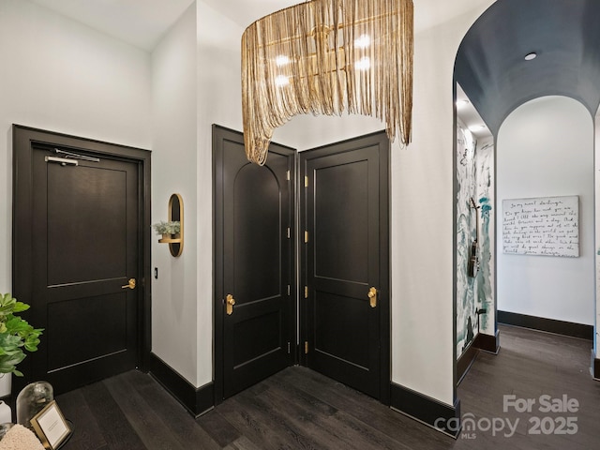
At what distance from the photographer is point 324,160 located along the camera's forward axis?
9.18 feet

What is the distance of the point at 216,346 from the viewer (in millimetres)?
2334

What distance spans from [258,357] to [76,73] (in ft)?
9.91

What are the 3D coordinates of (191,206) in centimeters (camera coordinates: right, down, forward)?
(-87, -15, 230)

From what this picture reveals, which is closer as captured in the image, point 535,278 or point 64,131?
point 64,131

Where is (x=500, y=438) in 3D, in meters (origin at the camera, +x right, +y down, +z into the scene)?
(1.39, 1.48, 1.98)

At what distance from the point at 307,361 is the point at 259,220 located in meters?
1.56

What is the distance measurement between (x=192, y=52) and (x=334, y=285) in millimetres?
2346

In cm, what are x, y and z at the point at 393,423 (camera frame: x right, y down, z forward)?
(69, 147, 211)

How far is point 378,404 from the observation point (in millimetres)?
2334

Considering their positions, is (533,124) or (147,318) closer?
(147,318)

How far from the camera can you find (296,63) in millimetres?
1296

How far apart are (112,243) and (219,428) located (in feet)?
6.35

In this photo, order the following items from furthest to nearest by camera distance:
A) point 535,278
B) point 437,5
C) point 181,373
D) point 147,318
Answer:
point 535,278
point 147,318
point 181,373
point 437,5

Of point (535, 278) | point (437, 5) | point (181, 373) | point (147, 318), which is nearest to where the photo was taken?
point (437, 5)

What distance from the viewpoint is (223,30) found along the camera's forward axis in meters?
2.45

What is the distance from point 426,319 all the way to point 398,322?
224mm

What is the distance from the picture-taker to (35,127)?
229cm

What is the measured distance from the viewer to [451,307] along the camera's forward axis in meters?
2.01

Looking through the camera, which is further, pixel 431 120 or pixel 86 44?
pixel 86 44

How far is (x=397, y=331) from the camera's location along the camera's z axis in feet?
7.47

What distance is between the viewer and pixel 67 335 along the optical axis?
2549 millimetres

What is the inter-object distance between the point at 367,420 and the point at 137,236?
8.79 ft
